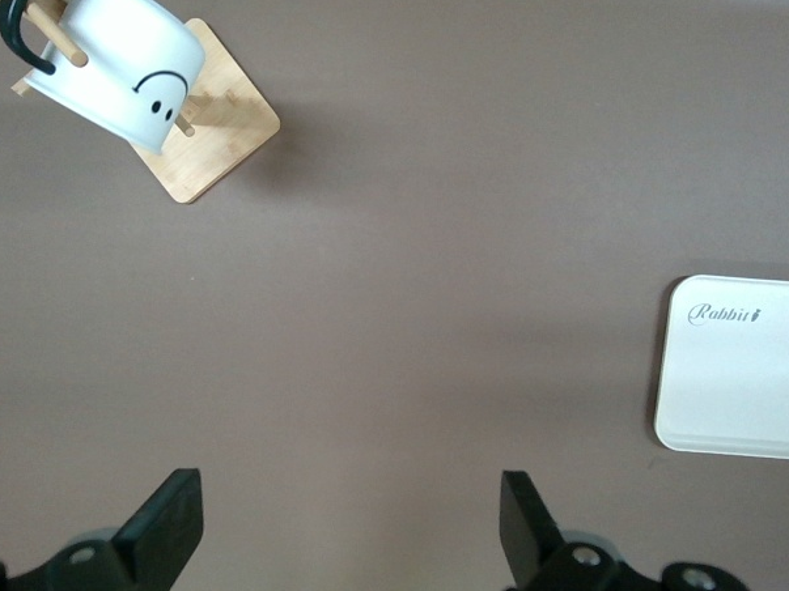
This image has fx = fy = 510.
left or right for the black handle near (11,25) left
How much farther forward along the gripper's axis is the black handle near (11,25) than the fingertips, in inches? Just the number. 6.0
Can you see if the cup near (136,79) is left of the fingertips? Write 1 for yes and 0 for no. 1
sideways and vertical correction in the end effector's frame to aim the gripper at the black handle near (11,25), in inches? left: 8.3 / up: 8.5
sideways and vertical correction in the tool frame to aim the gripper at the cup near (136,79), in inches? left: 6.1 / up: 7.8
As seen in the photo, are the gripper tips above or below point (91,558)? above
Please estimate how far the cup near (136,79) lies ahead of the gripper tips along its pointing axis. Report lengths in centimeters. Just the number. 18.9
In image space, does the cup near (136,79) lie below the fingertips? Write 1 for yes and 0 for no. 0
